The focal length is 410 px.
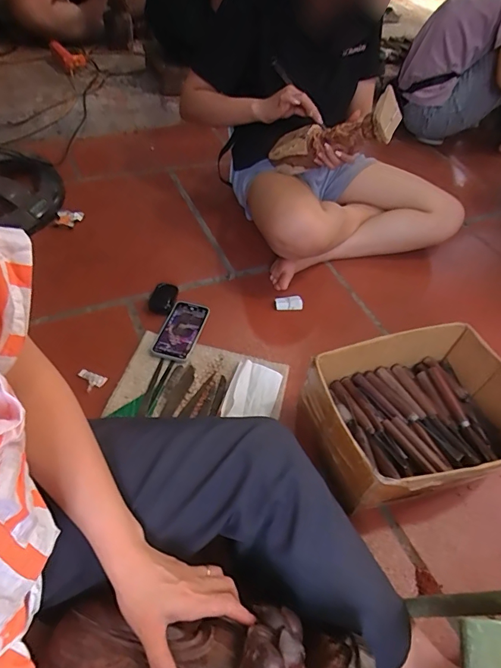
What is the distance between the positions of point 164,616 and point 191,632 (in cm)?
5.0

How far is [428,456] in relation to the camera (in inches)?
26.27

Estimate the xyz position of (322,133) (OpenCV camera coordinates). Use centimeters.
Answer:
(15.8, -44.0, 90.8)

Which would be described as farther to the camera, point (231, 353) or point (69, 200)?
point (69, 200)

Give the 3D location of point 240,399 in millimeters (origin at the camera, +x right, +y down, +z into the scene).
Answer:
(-19, 119, 753)

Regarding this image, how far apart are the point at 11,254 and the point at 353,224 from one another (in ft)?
2.779

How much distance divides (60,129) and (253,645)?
1.353 meters

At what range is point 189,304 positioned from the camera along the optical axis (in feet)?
2.964

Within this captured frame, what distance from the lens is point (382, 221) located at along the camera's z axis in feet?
3.370

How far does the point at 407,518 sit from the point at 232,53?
3.579 ft

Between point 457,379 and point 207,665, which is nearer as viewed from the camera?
point 207,665

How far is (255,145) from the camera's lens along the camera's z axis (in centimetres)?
107.6

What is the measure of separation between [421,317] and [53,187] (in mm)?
996

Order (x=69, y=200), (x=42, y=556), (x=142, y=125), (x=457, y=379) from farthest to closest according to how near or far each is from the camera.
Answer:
(x=142, y=125)
(x=69, y=200)
(x=457, y=379)
(x=42, y=556)

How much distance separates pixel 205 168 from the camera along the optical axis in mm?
1252

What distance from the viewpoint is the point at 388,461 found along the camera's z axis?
0.657 m

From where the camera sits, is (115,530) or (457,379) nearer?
(115,530)

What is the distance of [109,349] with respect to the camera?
0.809 m

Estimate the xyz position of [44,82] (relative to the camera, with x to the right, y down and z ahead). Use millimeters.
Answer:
(-637, -779, 1279)

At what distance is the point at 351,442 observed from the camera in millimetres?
587

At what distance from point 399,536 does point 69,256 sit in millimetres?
910

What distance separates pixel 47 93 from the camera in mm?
1244

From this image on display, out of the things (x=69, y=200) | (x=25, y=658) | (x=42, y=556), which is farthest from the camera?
(x=69, y=200)
